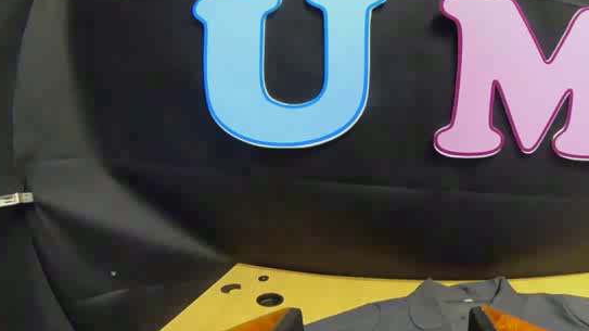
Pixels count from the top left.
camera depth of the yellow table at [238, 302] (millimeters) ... 621
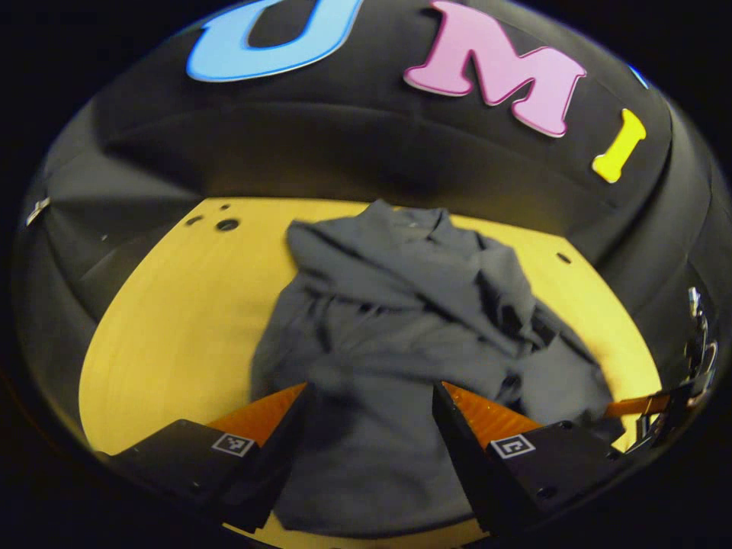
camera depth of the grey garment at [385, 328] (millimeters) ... 271
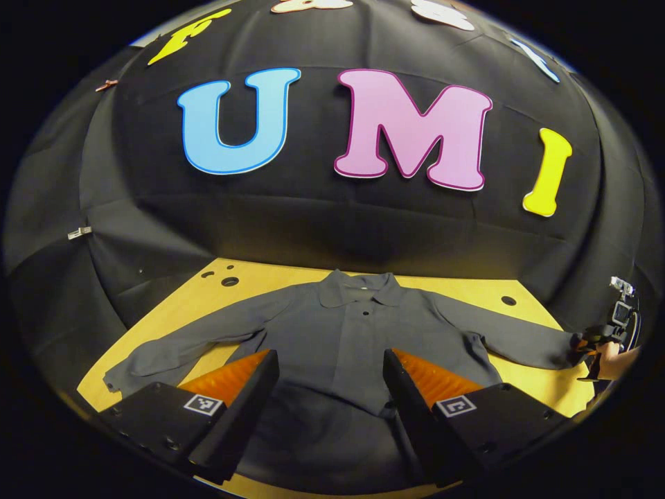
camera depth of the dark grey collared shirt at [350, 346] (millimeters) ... 399
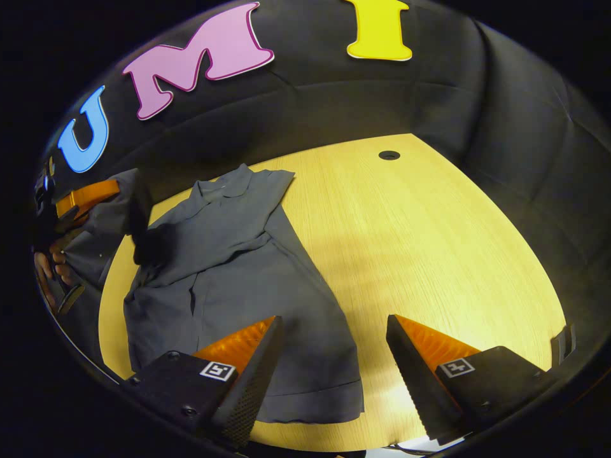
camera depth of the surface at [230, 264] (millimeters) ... 333
